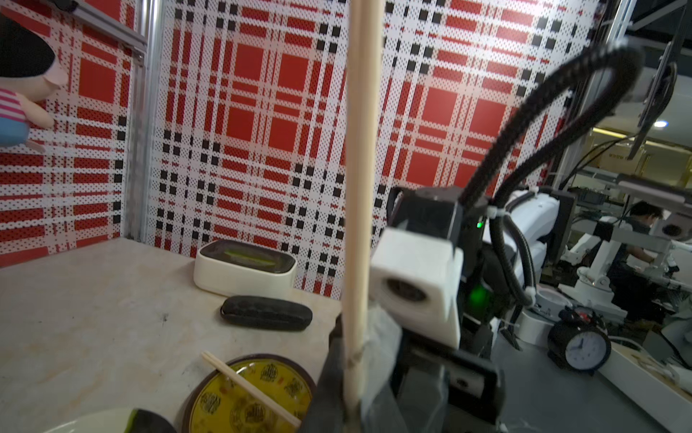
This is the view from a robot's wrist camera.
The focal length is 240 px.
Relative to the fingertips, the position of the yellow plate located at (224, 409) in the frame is lower.
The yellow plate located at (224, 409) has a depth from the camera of 287 mm.
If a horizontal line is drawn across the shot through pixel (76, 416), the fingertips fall above it.
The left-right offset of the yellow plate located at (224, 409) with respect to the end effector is 148 mm to the left.
